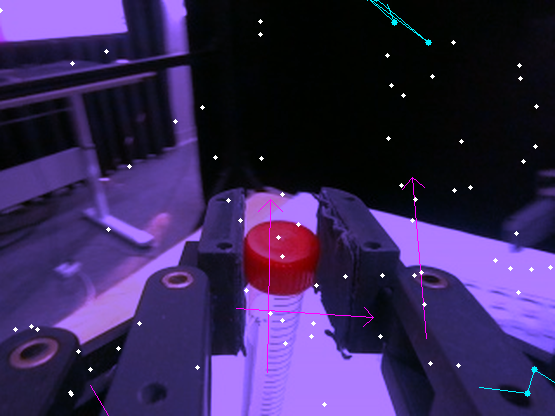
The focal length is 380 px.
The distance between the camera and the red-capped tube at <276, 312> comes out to 0.101 m.
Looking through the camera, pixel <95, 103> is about 2.089 m away.
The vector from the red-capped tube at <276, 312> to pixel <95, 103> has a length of 2.335 m.
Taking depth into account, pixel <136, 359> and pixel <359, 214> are 0.060 m apart.
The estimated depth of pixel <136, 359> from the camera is 0.049 m.
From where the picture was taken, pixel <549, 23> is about 0.863 m away.
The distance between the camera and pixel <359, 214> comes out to 0.091 m.
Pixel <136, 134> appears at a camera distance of 2.383 m.
